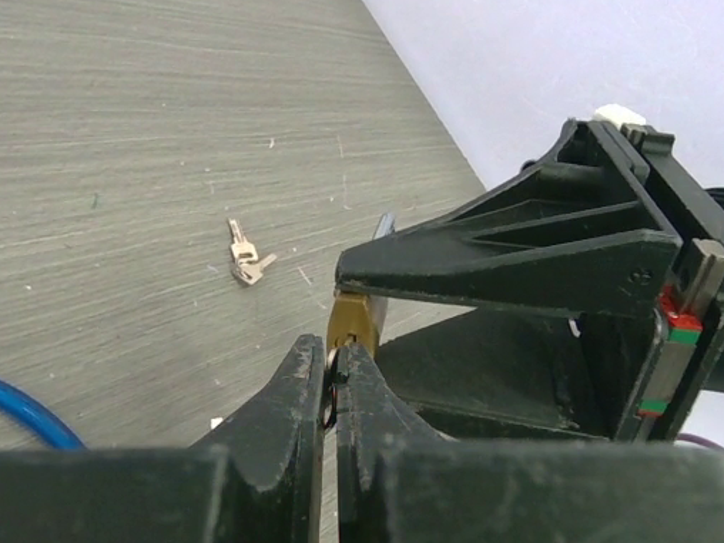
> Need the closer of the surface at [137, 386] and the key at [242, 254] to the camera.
surface at [137, 386]
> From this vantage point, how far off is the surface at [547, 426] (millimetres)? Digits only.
170
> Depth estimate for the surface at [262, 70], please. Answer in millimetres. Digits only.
597
